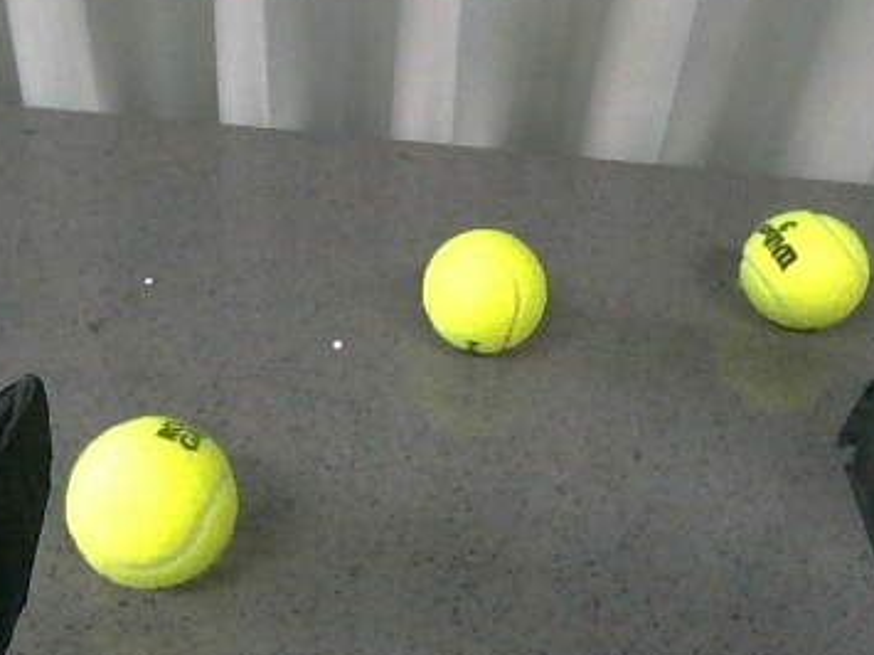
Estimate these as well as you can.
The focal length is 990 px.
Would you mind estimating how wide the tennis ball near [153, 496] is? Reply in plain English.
2.6 inches wide.

